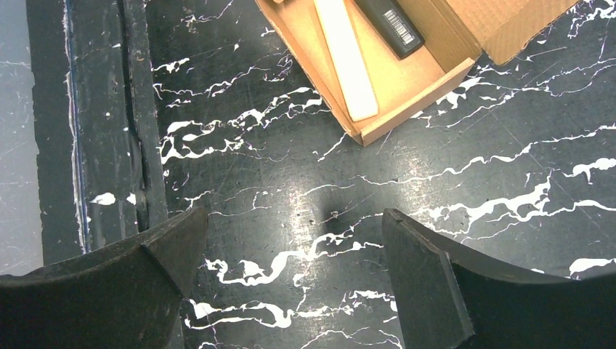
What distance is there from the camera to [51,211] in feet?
1.107

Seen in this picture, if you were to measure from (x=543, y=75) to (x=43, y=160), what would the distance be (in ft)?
1.619

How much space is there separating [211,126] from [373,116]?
0.504 feet

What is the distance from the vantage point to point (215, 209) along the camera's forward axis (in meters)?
0.296

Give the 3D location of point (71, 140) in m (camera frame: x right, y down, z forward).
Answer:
(-0.259, -0.040, 0.340)

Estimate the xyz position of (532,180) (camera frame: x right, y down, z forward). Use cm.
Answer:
(17.2, 0.2, 23.9)

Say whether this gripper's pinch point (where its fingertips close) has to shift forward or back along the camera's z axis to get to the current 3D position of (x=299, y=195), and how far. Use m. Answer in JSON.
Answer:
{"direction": "forward", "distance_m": 0.130}

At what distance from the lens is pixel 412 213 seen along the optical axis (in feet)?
0.843

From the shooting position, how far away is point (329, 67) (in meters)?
0.280

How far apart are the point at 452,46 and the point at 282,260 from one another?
0.715 ft

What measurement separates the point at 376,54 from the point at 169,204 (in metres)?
0.239

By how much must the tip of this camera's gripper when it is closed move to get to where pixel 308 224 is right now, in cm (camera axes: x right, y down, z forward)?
(0.8, 2.3, 12.6)

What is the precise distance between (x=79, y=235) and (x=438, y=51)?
1.271 ft

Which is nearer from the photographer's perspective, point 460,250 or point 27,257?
point 460,250

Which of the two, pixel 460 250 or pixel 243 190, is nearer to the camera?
pixel 460 250

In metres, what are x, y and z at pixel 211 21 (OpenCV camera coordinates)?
(-0.098, -0.157, 0.315)

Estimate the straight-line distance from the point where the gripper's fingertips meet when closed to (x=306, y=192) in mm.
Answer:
129

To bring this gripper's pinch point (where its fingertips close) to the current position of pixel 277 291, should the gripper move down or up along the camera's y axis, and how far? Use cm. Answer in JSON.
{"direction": "down", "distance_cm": 8.2}

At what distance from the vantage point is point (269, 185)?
11.26 inches

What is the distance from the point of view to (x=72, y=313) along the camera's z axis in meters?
0.064

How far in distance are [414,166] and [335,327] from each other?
0.149m

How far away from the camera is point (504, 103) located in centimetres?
24.8

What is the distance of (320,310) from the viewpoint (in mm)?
267

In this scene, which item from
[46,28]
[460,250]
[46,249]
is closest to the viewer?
[460,250]

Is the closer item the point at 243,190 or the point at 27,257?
the point at 243,190

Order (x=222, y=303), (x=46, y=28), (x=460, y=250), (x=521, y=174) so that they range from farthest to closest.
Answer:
(x=46, y=28), (x=222, y=303), (x=521, y=174), (x=460, y=250)

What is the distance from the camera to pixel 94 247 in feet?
1.067
